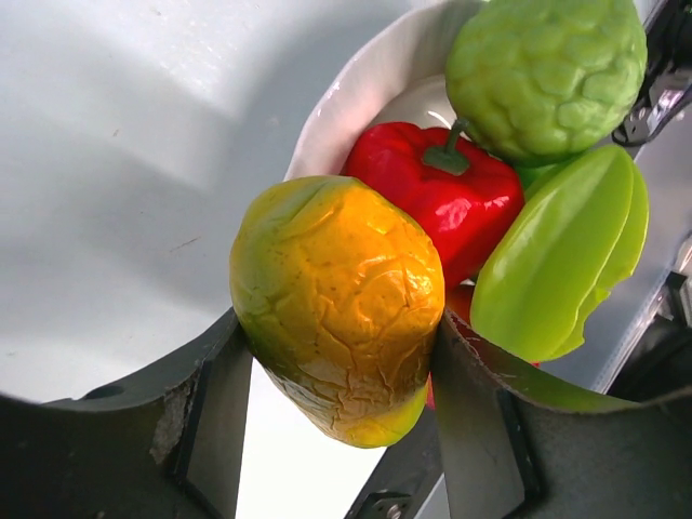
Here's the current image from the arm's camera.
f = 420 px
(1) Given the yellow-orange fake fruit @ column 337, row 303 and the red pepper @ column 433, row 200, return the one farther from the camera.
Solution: red pepper
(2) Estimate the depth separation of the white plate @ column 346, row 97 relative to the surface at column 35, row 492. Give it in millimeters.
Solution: 116
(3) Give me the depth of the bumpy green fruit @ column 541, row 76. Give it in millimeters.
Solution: 150
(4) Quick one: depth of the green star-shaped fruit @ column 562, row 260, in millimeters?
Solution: 163
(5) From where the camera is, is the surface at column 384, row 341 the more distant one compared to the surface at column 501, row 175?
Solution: no
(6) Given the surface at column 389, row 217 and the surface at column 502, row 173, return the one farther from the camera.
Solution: surface at column 502, row 173
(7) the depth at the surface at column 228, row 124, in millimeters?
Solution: 181
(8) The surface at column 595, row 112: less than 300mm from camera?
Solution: yes
